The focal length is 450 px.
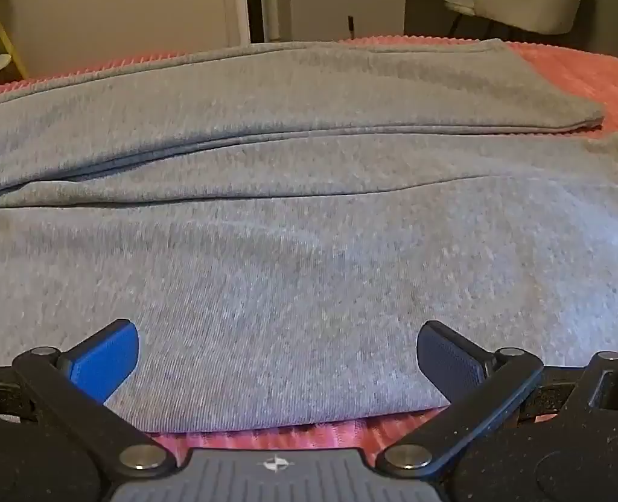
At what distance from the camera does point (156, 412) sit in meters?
0.211

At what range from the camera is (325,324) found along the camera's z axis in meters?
0.265

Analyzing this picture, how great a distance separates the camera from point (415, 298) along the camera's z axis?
0.275m

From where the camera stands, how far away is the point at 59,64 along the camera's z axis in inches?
66.88

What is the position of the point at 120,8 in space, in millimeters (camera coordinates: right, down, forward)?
(-800, -1036, 1617)

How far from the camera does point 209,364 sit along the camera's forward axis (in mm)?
235

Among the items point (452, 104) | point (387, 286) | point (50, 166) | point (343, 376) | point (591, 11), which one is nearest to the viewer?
point (343, 376)

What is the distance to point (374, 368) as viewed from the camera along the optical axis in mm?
239

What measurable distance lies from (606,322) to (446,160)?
0.193m

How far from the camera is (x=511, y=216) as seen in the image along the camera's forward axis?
322mm

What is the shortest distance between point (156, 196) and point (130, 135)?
123mm

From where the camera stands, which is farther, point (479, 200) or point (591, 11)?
point (591, 11)

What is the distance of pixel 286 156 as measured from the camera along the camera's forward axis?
384 millimetres

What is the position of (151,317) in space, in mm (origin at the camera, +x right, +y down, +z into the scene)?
(-95, 41, 261)

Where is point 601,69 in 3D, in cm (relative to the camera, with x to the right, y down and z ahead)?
(49.1, -28.8, 58.9)

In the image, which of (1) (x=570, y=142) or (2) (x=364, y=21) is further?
(2) (x=364, y=21)

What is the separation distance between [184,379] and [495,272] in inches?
8.07

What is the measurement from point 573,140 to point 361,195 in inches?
10.53

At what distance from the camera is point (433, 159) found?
372 mm

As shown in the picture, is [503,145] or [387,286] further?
[503,145]

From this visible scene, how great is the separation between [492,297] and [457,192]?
104 millimetres

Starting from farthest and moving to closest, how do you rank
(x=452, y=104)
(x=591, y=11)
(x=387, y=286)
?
(x=591, y=11) → (x=452, y=104) → (x=387, y=286)

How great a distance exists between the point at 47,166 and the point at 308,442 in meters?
0.329
